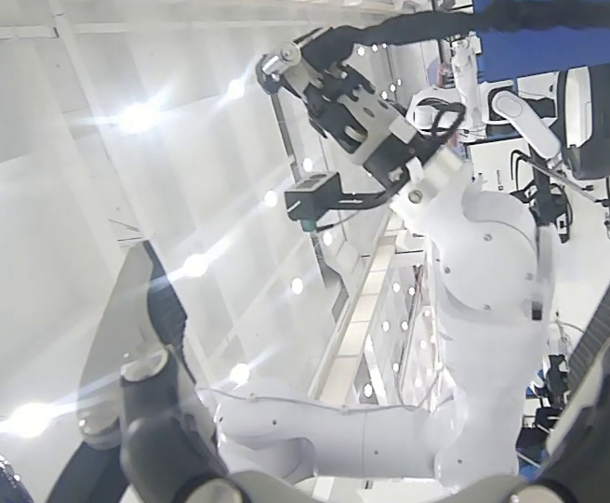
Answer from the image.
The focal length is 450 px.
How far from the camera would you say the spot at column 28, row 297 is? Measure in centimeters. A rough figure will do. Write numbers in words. Three hundred seventy-eight centimetres
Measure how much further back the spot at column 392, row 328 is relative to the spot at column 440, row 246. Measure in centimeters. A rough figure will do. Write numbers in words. Five hundred fifty-nine centimetres
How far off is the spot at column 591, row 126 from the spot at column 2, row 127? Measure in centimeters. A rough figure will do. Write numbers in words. Four hundred seventeen centimetres
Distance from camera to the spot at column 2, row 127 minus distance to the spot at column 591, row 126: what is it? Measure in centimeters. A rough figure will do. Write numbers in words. Two hundred twenty-nine centimetres
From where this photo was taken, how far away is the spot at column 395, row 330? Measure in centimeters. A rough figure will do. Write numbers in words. Five hundred ninety-four centimetres
